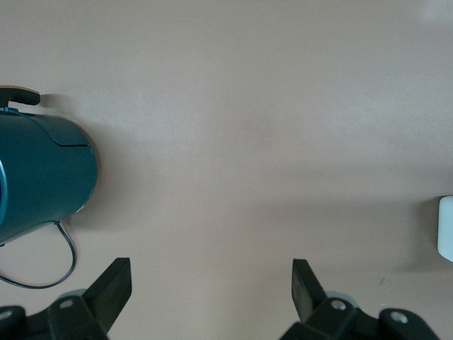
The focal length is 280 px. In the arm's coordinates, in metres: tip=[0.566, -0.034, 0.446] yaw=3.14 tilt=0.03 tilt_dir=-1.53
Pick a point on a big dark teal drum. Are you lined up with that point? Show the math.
Big dark teal drum: at (47, 159)
Going straight down, the gripper lands at: (224, 190)
Offset right in the image ~ -0.288 m
Offset up in the image ~ 0.075 m
Image right, in the arm's axes = (cos(yaw), sin(yaw)) = (cos(3.14), sin(3.14)) = (-1.000, 0.002)
Image up, in the arm's axes = (-sin(yaw), cos(yaw)) = (-0.002, -1.000)
Move = offset right * image right + offset up * image up = -0.288 * (-1.000, 0.002) + 0.075 * (-0.002, -1.000) = (0.288, -0.076) m
Goal = tip + move = (0.566, -0.034) + (0.288, -0.076) = (0.854, -0.110) m
Distance to move = sqrt(0.288**2 + (-0.076)**2) = 0.298 m
Lined up (within 0.02 m)? 0.298 >= 0.02, so no
